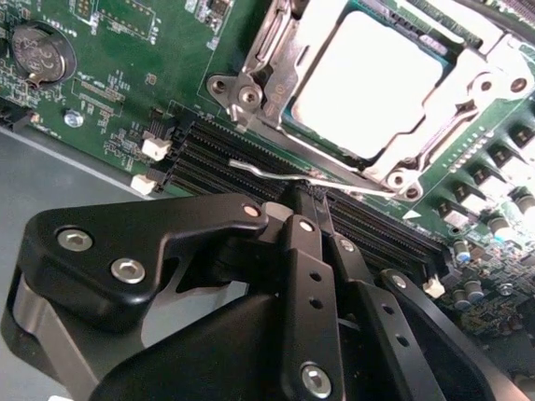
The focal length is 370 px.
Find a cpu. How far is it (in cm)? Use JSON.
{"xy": [368, 79], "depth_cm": 12.8}
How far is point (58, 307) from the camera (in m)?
0.069
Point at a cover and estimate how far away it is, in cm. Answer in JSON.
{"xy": [268, 56], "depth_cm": 12.9}
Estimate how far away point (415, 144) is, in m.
0.143
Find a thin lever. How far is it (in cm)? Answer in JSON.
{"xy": [286, 177], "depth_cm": 16.4}
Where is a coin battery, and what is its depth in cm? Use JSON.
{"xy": [36, 52], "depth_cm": 13.9}
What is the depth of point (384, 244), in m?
0.183
